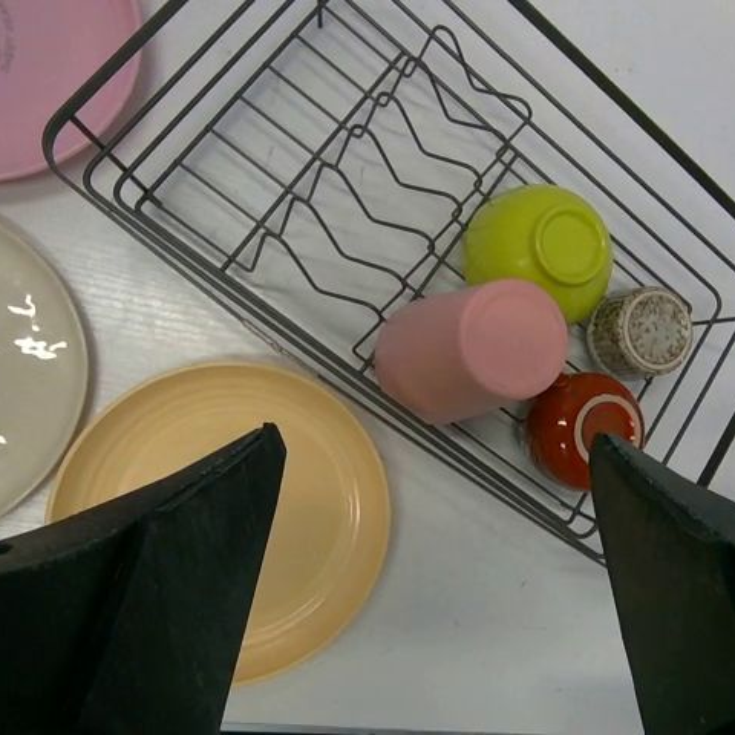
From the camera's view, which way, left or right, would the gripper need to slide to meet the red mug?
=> Right.
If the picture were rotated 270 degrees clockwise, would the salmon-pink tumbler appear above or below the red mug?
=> Below.
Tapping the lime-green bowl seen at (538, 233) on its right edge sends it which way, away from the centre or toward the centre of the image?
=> Toward the centre.
